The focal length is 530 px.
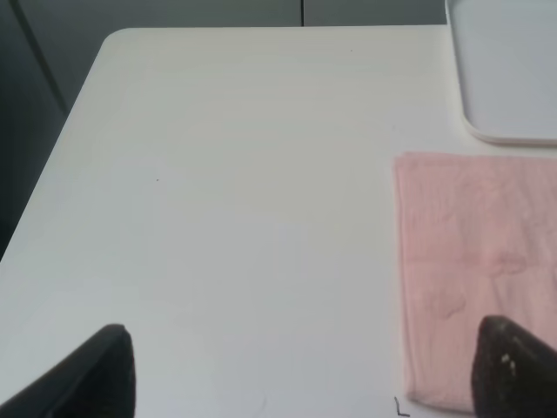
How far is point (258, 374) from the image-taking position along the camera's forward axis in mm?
386

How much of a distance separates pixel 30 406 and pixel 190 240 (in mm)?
378

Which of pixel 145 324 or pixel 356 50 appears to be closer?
pixel 145 324

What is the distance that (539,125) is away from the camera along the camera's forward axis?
20.97 inches

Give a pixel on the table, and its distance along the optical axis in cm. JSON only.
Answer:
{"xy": [218, 174], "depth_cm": 50.9}

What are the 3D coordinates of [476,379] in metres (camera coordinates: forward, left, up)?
(0.121, -0.044, -0.038)

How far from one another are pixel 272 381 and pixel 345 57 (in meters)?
0.39

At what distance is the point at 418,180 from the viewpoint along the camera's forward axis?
49.5 centimetres

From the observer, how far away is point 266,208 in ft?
1.58

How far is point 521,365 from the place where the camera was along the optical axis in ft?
0.33

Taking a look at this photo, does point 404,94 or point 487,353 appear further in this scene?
point 404,94

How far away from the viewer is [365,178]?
500 millimetres

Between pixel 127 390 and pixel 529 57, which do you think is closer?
pixel 127 390

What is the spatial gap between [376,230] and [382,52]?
0.26 meters

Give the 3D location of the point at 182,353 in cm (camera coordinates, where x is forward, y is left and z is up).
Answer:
(39.8, 7.6, -10.6)

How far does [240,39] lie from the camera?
0.64 metres

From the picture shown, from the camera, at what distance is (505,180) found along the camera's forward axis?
49.0 centimetres

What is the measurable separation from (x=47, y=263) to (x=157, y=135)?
169mm
